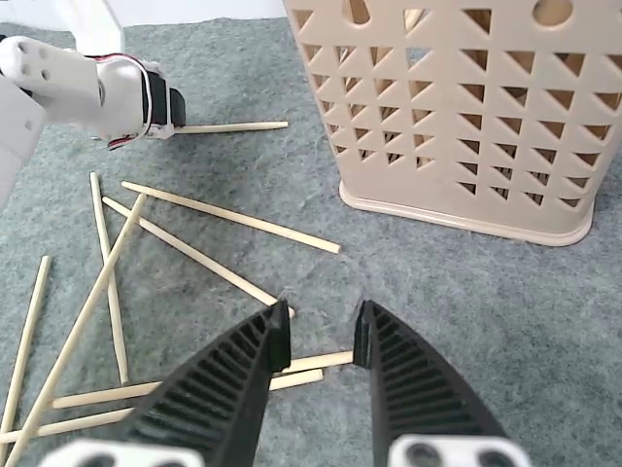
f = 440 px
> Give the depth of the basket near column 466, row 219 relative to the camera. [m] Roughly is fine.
About 0.25 meters.
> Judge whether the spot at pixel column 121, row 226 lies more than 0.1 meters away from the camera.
Yes.
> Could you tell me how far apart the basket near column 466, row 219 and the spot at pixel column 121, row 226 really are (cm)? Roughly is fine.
About 24 centimeters.
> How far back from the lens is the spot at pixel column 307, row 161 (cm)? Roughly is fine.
About 32 centimeters.
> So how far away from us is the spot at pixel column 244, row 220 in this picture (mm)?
About 298 millimeters.
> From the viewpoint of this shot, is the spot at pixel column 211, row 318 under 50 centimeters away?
Yes.
